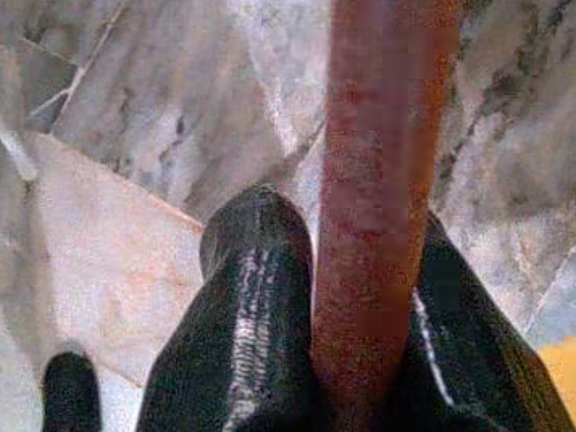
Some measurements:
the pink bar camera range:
55 mm
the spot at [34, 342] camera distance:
786 mm
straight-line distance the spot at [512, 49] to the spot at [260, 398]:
723 mm
